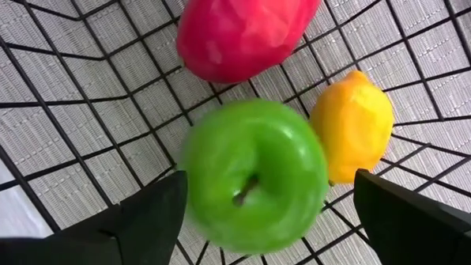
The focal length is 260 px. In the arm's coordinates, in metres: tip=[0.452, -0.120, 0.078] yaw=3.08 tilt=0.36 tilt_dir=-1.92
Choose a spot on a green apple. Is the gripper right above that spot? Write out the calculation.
Green apple: at (253, 176)
Where the gripper would land: (271, 181)
Offset right in the image: about -0.008 m
Offset up in the image: about 0.003 m
Image right, in the arm's axes = (cos(yaw), sin(yaw)) = (cos(3.08), sin(3.08)) = (-0.998, 0.062)
Image up, in the arm's axes = (-sin(yaw), cos(yaw)) = (-0.062, -0.998)
Move = offset right * image right + offset up * image up = -0.008 * (-0.998, 0.062) + 0.003 * (-0.062, -0.998) = (0.008, -0.003) m
New position = tip + move = (0.452, -0.120) + (0.008, -0.003) = (0.460, -0.123) m
Length of the move = sqrt(0.008^2 + (-0.003)^2) = 0.009 m
Lined up (within 0.02 m)? 0.009 < 0.02, so yes
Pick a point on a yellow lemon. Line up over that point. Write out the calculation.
Yellow lemon: at (353, 135)
Where the gripper would land: (271, 181)
Offset right in the image: about 0.056 m
Offset up in the image: about 0.022 m
Image right, in the arm's axes = (cos(yaw), sin(yaw)) = (cos(3.08), sin(3.08)) = (-0.998, 0.062)
Image up, in the arm's axes = (-sin(yaw), cos(yaw)) = (-0.062, -0.998)
Move = offset right * image right + offset up * image up = 0.056 * (-0.998, 0.062) + 0.022 * (-0.062, -0.998) = (-0.057, -0.018) m
New position = tip + move = (0.452, -0.120) + (-0.057, -0.018) = (0.395, -0.138) m
Length of the move = sqrt((-0.057)^2 + (-0.018)^2) = 0.060 m
Already lined up (within 0.02 m)? 0.060 >= 0.02, so no
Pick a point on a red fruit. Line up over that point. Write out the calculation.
Red fruit: at (240, 35)
Where the gripper would land: (271, 181)
Offset right in the image: about -0.014 m
Offset up in the image: about 0.073 m
Image right, in the arm's axes = (cos(yaw), sin(yaw)) = (cos(3.08), sin(3.08)) = (-0.998, 0.062)
Image up, in the arm's axes = (-sin(yaw), cos(yaw)) = (-0.062, -0.998)
Move = offset right * image right + offset up * image up = -0.014 * (-0.998, 0.062) + 0.073 * (-0.062, -0.998) = (0.009, -0.074) m
New position = tip + move = (0.452, -0.120) + (0.009, -0.074) = (0.461, -0.194) m
Length of the move = sqrt(0.009^2 + (-0.074)^2) = 0.075 m
Already lined up (within 0.02 m)? 0.075 >= 0.02, so no
